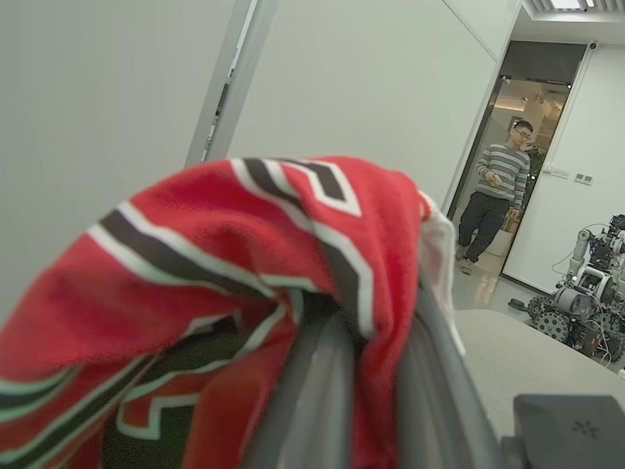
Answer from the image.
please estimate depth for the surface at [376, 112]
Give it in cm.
roughly 111.3 centimetres
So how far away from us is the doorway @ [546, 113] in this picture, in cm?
roughly 413.5 centimetres
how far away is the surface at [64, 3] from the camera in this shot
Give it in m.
roughly 0.602 metres
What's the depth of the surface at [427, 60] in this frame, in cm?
roughly 117.5 centimetres
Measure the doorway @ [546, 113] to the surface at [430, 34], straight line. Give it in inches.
roughly 152.1 inches
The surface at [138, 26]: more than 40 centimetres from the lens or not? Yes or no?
yes
